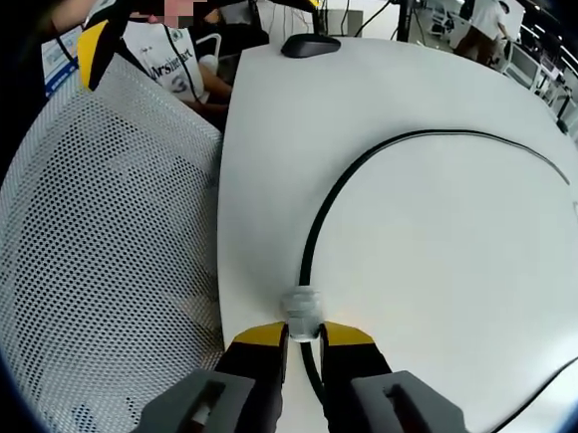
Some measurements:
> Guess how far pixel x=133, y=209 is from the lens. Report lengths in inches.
Around 4.8 inches.
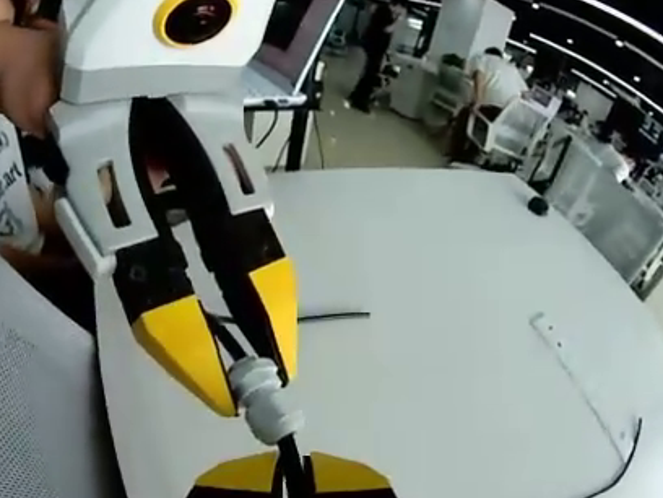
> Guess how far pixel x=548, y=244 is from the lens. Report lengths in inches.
Around 28.7 inches.
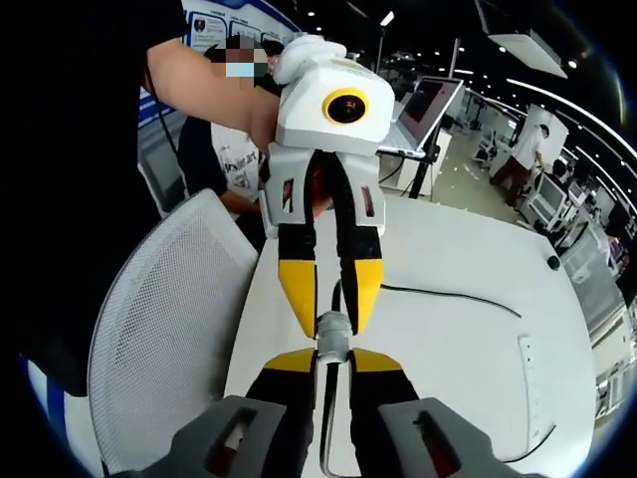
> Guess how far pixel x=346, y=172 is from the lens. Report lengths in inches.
Around 5.8 inches.
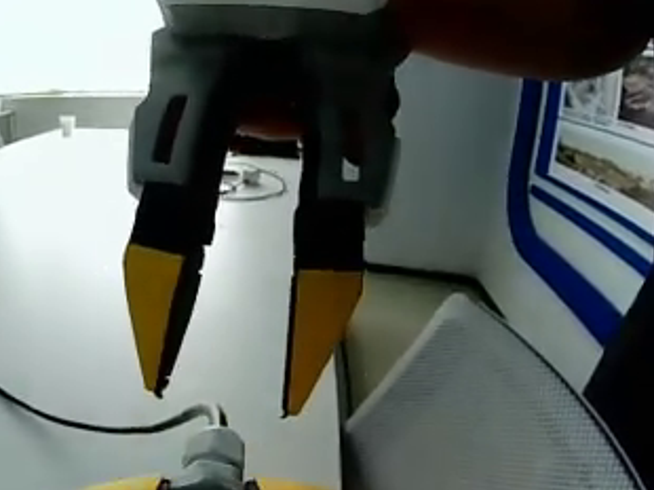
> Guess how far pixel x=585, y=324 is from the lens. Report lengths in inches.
Around 62.9 inches.
